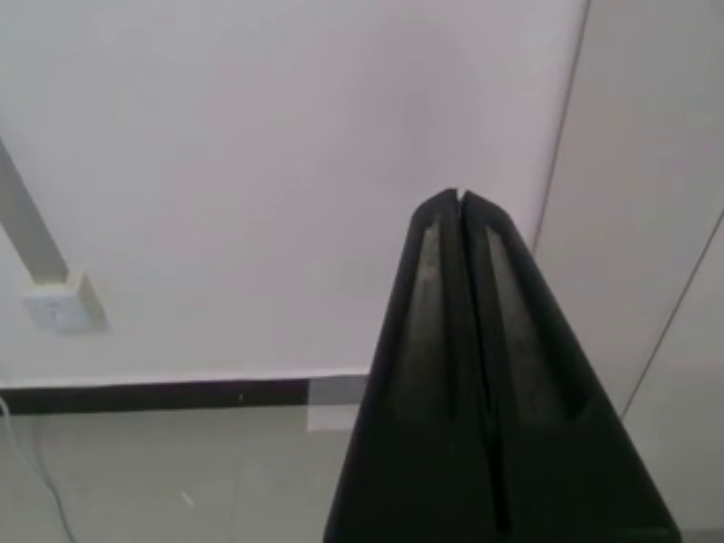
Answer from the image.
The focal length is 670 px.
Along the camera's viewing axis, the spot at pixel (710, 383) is 46.2 cm out.
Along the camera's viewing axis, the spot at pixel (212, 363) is 80.1 cm out.
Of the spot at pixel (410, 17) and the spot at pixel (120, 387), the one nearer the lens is the spot at pixel (410, 17).
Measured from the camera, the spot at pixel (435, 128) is 57.4 cm away.
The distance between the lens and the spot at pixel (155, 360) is 79.1 cm.
